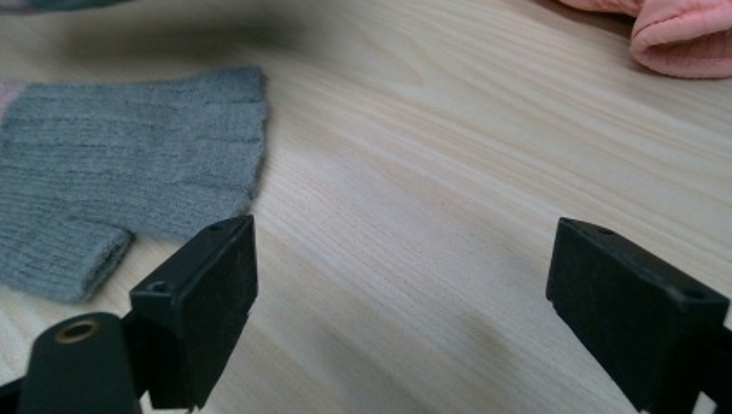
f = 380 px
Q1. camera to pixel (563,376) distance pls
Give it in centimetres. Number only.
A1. 11.5

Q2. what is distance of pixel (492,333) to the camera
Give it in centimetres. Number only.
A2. 12.2

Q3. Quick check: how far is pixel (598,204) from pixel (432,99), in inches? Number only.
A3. 3.3

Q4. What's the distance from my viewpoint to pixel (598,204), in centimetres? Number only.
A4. 14.8

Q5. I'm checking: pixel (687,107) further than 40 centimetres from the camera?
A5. no

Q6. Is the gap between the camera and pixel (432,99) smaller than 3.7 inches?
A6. no

